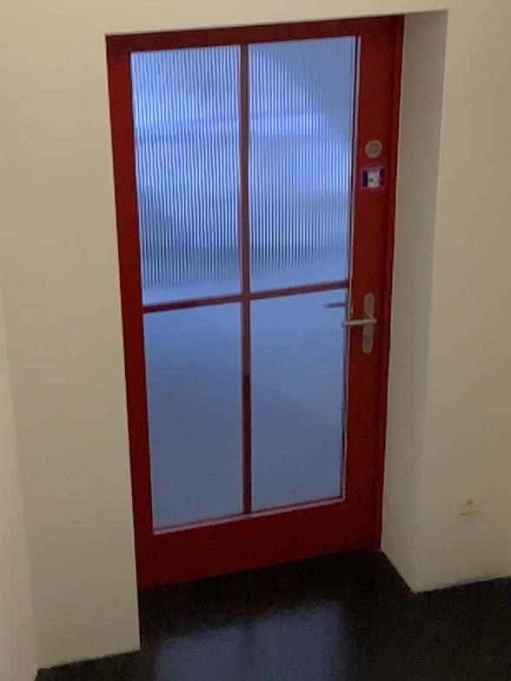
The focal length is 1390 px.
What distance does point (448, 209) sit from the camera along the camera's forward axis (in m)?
4.53

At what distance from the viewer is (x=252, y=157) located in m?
4.93

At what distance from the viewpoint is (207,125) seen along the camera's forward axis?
4.83 metres

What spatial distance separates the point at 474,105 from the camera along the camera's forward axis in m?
4.35

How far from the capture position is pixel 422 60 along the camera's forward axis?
4393mm
